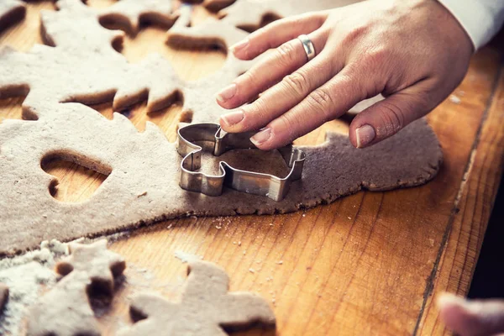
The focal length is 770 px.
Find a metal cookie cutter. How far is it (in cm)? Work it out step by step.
Pixel: (227, 172)
Edges: (176, 147), (297, 179)
Size in the image = sqrt((297 - 176)^2 + (179 - 147)^2) = 125 px
Physical size: about 8.0 cm
Distance from the camera = focal length * physical size / size in the image = 770 * 8.0 / 125 = 49.3 cm
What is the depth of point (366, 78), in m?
0.513
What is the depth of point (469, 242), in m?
0.503
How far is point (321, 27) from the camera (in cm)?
54.1
